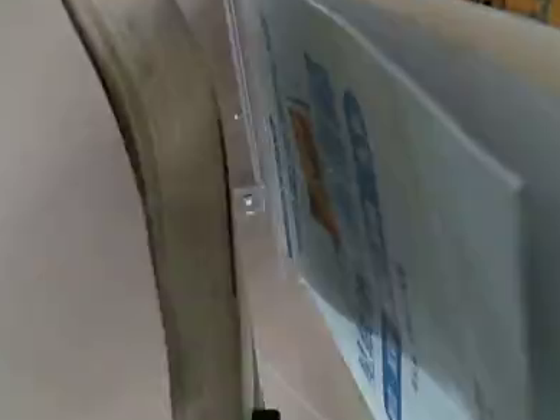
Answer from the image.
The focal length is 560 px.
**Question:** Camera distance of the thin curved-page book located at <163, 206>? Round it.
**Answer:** I'd say 4 inches.

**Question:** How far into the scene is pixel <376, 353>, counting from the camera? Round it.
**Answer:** Roughly 8 inches.

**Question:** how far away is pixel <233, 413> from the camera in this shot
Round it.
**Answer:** I'd say 4 inches.

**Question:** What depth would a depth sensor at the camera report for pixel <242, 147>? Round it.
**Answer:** About 16 inches from the camera.

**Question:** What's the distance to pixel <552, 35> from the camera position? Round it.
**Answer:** Roughly 4 inches from the viewpoint.

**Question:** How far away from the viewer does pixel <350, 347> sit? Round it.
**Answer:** 10 inches from the camera.

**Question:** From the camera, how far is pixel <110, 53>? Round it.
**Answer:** Looks like 4 inches.

